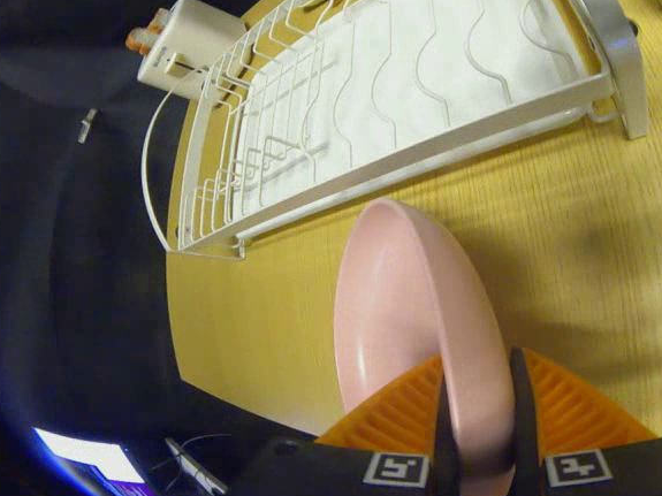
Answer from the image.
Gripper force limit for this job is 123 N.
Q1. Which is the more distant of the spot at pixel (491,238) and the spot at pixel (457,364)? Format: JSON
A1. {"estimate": "spot at pixel (491,238)"}

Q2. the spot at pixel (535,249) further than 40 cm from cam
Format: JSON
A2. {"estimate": false}

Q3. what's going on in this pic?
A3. A gripper with orange ribbed fingers is holding a pink bowl or dish by its rim over a wood-look table, next to an empty white dish rack.

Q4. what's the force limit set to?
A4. The gripper force limit is 123 N.

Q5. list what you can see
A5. A pink dish, a white wire rack, orange gripper fingers with printed markers, a wood-look tabletop, a white container-like object and a lit screen.

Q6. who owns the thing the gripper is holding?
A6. Can't tell from a photo.

